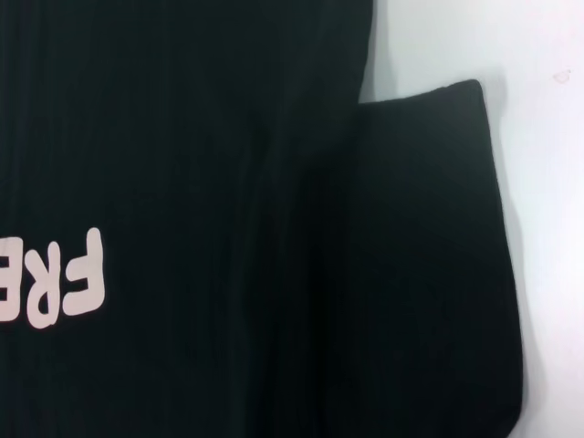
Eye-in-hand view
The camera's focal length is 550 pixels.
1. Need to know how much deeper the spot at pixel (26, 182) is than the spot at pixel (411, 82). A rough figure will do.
12 cm.
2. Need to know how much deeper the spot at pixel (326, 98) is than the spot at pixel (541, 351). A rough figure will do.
6 cm.
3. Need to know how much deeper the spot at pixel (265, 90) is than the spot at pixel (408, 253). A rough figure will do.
5 cm.
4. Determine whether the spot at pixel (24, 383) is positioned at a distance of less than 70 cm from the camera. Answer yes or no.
Yes.
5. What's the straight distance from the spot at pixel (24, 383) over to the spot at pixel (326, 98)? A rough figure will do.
25 cm.
